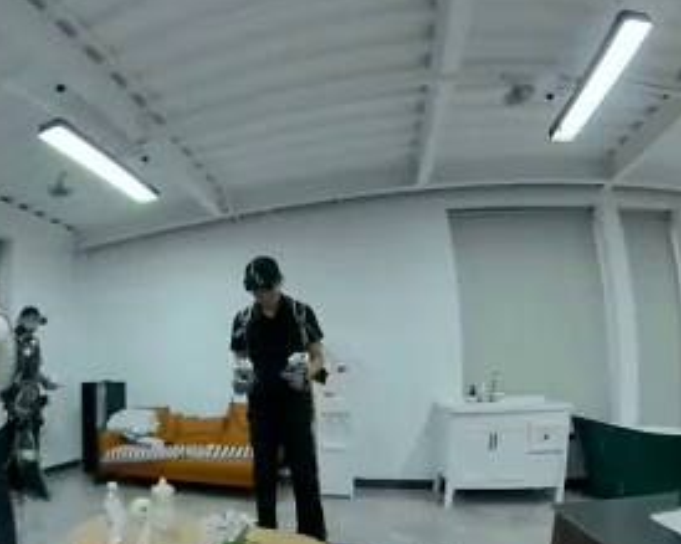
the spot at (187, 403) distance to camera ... 330.4 cm
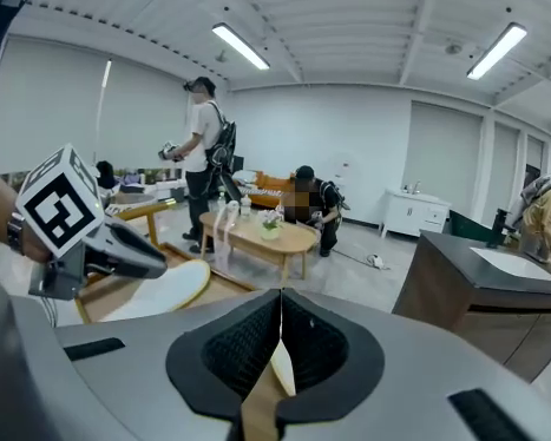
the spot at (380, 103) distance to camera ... 245.9 cm
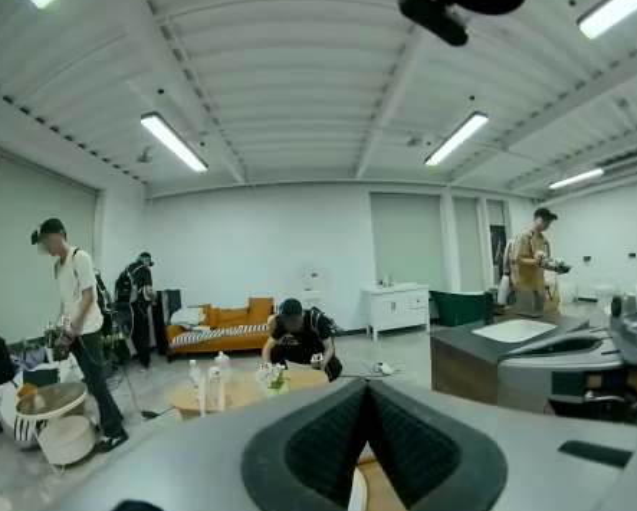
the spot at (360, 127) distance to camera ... 239.9 cm
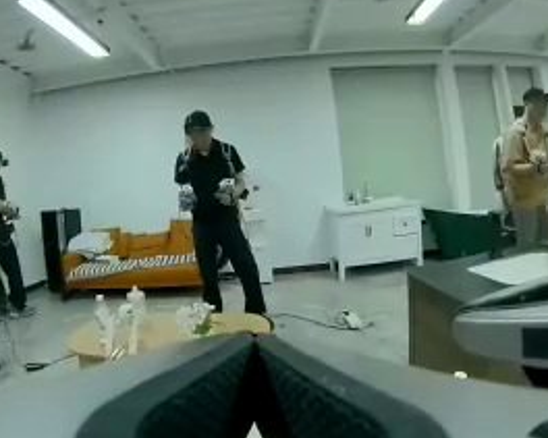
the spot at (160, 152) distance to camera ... 355.1 cm
